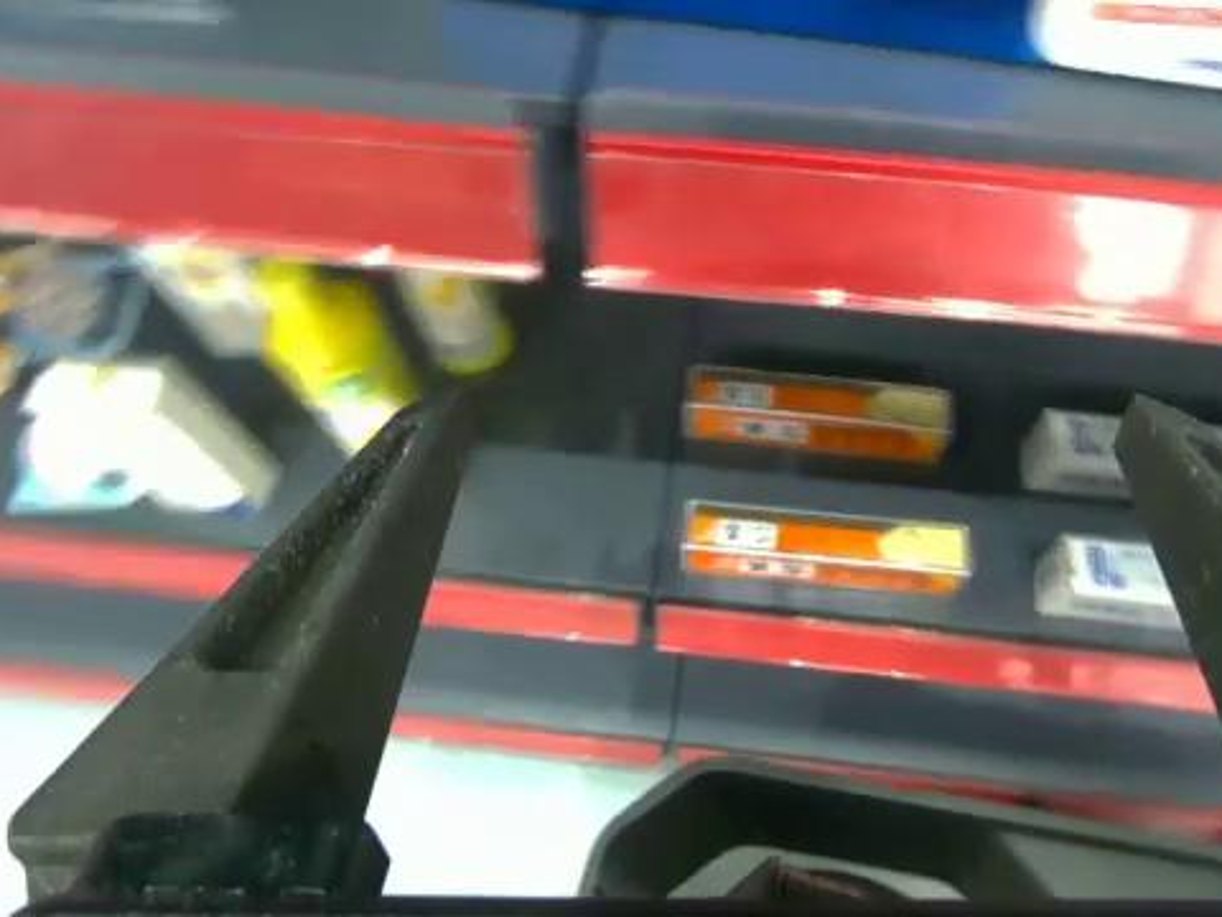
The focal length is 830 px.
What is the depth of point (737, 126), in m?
0.202
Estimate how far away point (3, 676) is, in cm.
91.9
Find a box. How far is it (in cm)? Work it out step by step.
Position in the image: (754, 543)
Edges: (686, 536), (967, 561)
Size in the image = sqrt((967 - 686)^2 + (561 - 536)^2) = 282 px
Real size: about 18.8 cm
Distance from the camera = focal length * real size / size in the image = 830 * 18.8 / 282 = 55.3 cm
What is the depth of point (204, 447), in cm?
52.8
